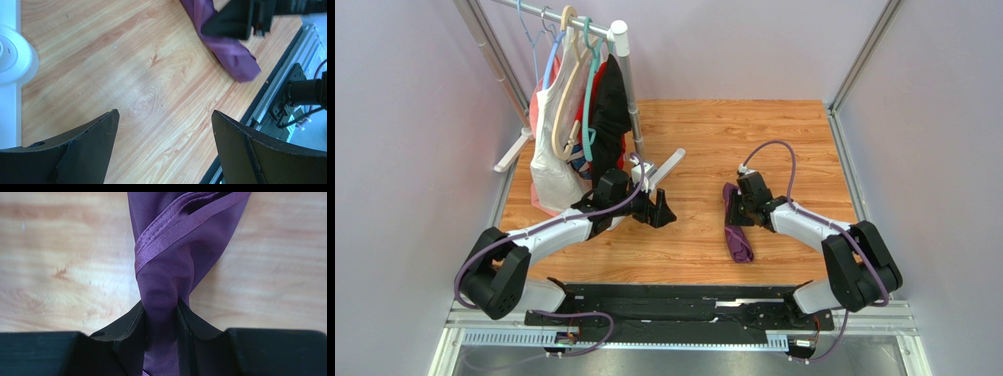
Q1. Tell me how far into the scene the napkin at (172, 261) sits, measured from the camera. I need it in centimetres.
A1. 10.9cm

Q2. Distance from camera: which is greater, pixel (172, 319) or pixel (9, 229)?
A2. pixel (9, 229)

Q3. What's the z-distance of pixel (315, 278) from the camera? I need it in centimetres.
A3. 12.3cm

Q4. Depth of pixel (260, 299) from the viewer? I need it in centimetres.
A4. 13.8cm

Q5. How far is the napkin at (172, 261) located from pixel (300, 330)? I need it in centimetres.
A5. 8.2cm

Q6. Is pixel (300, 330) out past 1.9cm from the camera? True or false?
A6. true

